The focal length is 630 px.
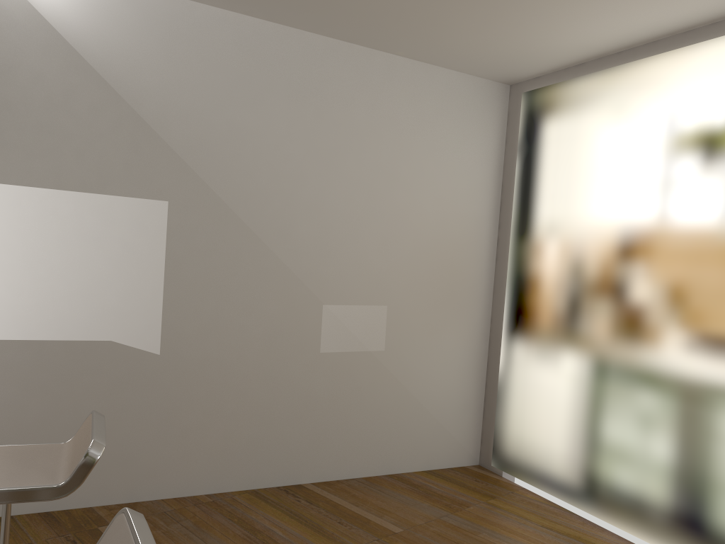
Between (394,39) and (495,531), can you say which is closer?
(495,531)

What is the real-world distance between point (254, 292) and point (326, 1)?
1.65 meters

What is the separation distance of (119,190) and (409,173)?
1.82 m

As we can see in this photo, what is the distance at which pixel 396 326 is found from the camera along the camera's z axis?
4.17 metres

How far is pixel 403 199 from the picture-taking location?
414 centimetres

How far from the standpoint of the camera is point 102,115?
325 cm

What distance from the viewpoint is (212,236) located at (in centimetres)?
355

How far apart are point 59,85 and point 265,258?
139 cm

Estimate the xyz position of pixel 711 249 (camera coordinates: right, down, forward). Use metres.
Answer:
(1.72, -0.11, 3.10)

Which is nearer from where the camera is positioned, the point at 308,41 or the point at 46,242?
the point at 46,242

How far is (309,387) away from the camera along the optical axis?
3.89m

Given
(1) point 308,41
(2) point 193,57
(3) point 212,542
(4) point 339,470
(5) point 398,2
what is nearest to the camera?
(3) point 212,542

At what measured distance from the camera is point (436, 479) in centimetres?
417

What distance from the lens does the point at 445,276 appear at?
14.2 feet

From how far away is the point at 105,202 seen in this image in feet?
10.7

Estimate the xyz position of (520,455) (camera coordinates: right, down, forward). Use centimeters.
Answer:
(105, 122, 417)

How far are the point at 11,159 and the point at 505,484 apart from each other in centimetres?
350

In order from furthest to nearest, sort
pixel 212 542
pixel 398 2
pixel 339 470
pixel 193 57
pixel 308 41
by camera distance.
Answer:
pixel 339 470 > pixel 308 41 > pixel 193 57 > pixel 398 2 > pixel 212 542

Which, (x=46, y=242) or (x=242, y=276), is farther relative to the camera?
(x=242, y=276)

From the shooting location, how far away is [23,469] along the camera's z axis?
1.79m

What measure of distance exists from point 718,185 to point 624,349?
1.00 metres

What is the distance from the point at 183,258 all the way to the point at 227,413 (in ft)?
3.06

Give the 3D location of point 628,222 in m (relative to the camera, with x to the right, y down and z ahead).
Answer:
(1.50, -0.28, 3.54)
